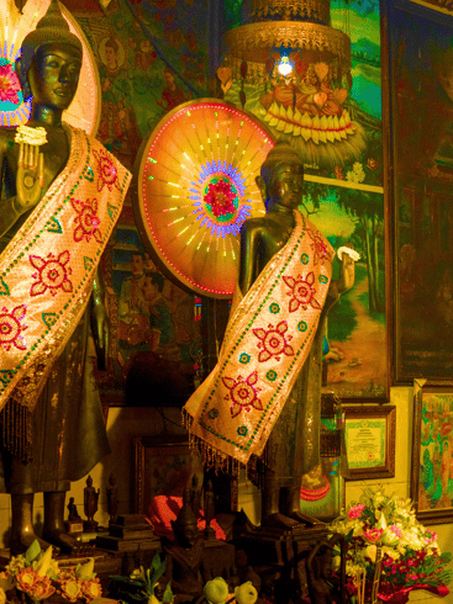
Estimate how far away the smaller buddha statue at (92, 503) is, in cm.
490.6
